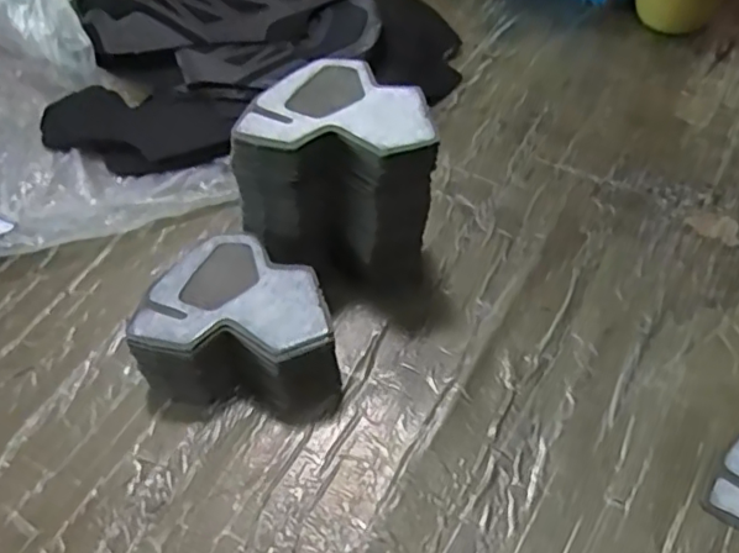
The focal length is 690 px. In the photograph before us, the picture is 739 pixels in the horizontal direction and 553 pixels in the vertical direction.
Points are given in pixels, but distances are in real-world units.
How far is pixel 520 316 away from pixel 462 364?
0.060 meters

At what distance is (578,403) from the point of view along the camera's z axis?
18.11 inches

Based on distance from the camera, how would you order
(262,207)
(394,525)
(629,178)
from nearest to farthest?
(394,525) < (262,207) < (629,178)

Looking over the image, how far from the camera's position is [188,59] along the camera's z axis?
0.603m

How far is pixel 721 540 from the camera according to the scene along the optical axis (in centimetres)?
40.6

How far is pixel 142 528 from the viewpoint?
417 millimetres

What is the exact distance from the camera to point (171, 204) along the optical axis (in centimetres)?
55.0

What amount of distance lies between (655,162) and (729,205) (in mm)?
68

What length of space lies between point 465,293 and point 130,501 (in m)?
0.269

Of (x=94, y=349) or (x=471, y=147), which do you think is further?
(x=471, y=147)

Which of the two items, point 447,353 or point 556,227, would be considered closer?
point 447,353

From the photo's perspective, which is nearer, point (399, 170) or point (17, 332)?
point (399, 170)

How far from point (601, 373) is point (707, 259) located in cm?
13.4

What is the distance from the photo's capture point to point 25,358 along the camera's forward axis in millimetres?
485

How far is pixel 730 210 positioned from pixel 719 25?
0.765 ft

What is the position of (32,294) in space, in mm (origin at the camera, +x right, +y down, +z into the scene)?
(-253, 13, 516)

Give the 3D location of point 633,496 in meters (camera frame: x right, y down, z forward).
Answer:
(0.163, 0.136, 0.423)

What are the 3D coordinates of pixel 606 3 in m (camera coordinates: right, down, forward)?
(0.235, -0.272, 0.687)

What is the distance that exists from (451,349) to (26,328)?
0.309 meters

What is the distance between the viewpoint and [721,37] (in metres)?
0.661

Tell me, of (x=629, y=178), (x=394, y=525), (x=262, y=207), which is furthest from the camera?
(x=629, y=178)

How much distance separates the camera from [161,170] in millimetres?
579

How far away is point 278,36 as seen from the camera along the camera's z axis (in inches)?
24.14
